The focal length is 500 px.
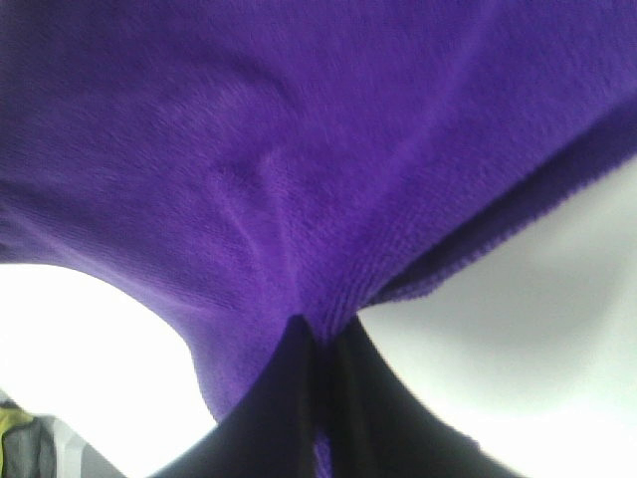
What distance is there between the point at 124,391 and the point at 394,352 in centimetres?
18.8

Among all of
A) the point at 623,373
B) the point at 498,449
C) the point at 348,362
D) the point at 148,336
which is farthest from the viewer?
the point at 148,336

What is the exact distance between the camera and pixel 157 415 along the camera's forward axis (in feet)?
0.935

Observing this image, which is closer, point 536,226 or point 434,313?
point 536,226

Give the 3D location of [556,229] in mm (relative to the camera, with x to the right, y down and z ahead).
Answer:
(71, 2, 149)

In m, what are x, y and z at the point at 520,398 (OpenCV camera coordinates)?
(0.067, 0.059, 0.167)

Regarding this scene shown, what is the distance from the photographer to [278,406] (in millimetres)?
78

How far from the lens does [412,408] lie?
0.078m

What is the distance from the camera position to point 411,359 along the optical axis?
18.6 cm

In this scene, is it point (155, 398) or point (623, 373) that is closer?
point (623, 373)

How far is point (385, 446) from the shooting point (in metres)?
0.067

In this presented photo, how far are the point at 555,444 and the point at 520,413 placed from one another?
0.014 m

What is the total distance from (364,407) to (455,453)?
0.017 m

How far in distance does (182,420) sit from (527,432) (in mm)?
182

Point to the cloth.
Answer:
(300, 149)

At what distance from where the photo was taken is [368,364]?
0.301ft

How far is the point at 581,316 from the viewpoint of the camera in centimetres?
15.1

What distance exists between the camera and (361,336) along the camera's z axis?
4.07 inches
